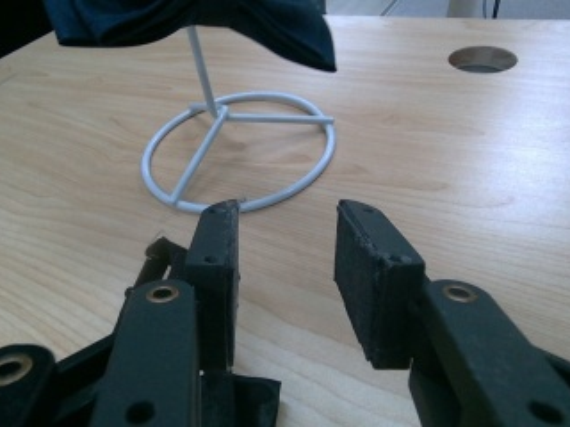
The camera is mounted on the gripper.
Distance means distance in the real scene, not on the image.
[request] Distance of point (x=182, y=305) relative to point (x=440, y=24)?
[reply] 0.408 m.
[request] What's the depth to point (x=472, y=114)?
[reply] 0.272 m.
[request] How far away from the viewer does point (x=136, y=132) sit?
[reply] 0.304 m.
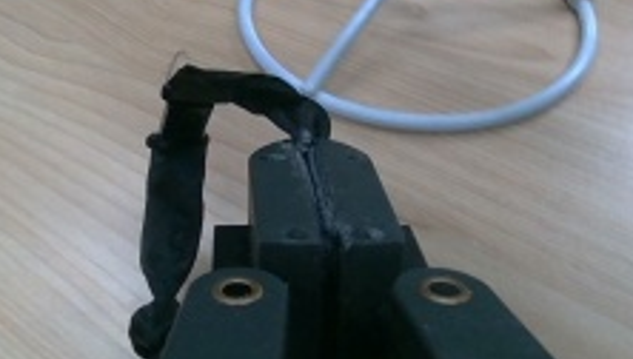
[request] Distance of point (x=400, y=9) relative to point (x=494, y=98)?
[reply] 0.058 m.
[request] What's the depth to point (x=466, y=129)?
[reply] 0.207 m.
[request] How far away from the viewer does point (x=377, y=41) sit?
[reply] 0.238 m.
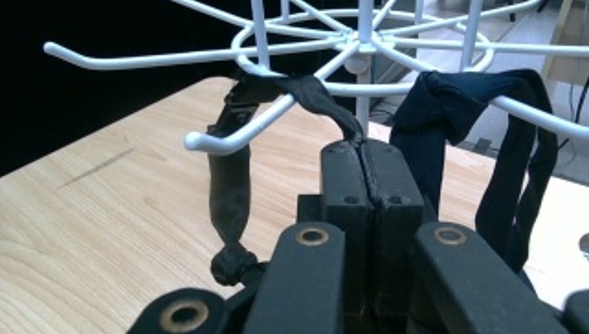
[request] Distance of point (x=461, y=318) relative to point (x=582, y=33)?
[reply] 1.412 m.
[request] What's the depth to point (x=553, y=211)?
[reply] 0.349 m.
[request] How far away from the viewer does point (x=463, y=261) sit?
[reply] 0.064 m.
